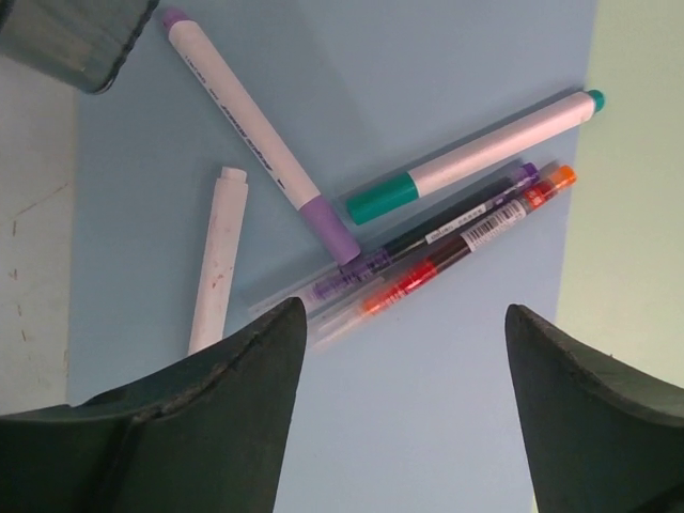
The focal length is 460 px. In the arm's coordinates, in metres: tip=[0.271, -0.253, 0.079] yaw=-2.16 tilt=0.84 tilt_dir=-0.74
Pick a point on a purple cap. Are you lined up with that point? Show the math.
Purple cap: pixel (319, 213)
Spot straight below the gripper: (382, 291)
Error right in the image: about -0.028 m
Error up in the image: about 0.034 m
Image right, in the arm's axes = (cos(yaw), sin(yaw)) = (cos(-2.16), sin(-2.16)) = (-0.556, -0.831)
Image up, in the arm's axes = (-sin(yaw), cos(yaw)) = (0.831, -0.556)
Move = error right * image right + error up * image up = -0.028 * (-0.556, -0.831) + 0.034 * (0.831, -0.556) = (0.044, 0.004) m
Goal = tip + move = (0.271, -0.253) + (0.044, 0.004) = (0.315, -0.249) m
Length of the move = sqrt(0.044^2 + 0.004^2) = 0.044 m
Lined up (within 0.02 m)? 0.044 >= 0.02, so no
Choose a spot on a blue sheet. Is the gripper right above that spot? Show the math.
Blue sheet: pixel (375, 77)
Spot straight below the gripper: (382, 291)
Error right in the image: about -0.002 m
Error up in the image: about 0.093 m
Image right, in the arm's axes = (cos(yaw), sin(yaw)) = (cos(-2.16), sin(-2.16)) = (-0.556, -0.831)
Image up, in the arm's axes = (-sin(yaw), cos(yaw)) = (0.831, -0.556)
Move = error right * image right + error up * image up = -0.002 * (-0.556, -0.831) + 0.093 * (0.831, -0.556) = (0.078, -0.050) m
Goal = tip + move = (0.271, -0.253) + (0.078, -0.050) = (0.349, -0.303) m
Length of the move = sqrt(0.078^2 + (-0.050)^2) = 0.093 m
Lined up (within 0.02 m)? 0.093 >= 0.02, so no
